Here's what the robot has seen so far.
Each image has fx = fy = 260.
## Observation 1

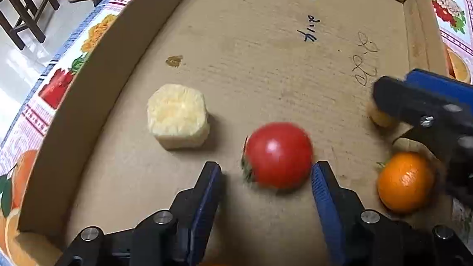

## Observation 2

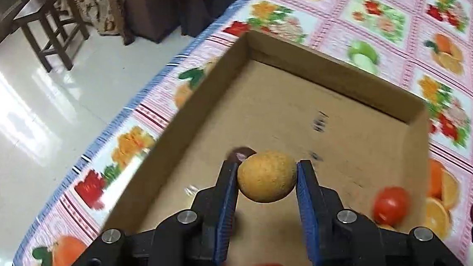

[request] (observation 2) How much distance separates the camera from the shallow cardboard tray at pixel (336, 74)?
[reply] around 24.7 centimeters
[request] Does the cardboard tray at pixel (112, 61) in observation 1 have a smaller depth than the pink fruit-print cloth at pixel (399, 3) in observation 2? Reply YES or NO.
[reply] YES
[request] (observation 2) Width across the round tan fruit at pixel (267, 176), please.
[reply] around 2.7 centimeters
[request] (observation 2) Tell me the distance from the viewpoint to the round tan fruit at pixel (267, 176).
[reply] around 10.7 centimeters
